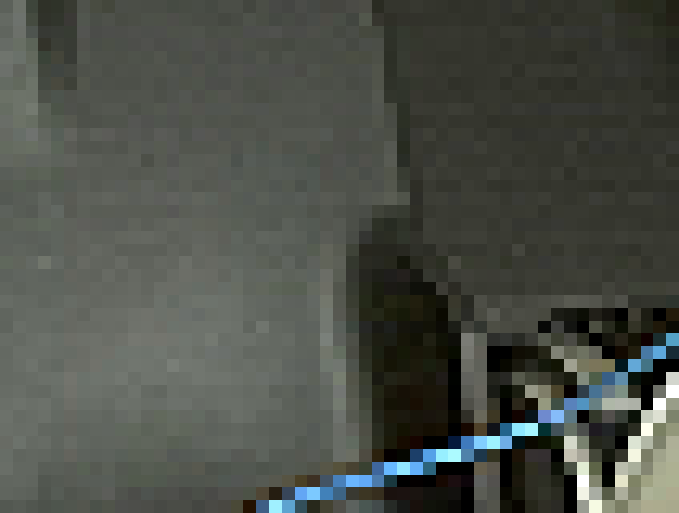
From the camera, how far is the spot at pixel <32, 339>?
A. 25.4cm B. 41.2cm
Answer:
B
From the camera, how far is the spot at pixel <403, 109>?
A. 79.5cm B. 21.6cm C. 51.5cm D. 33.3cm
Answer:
C
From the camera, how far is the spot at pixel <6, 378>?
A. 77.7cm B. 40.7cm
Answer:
B
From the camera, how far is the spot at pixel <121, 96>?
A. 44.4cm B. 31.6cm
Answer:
A
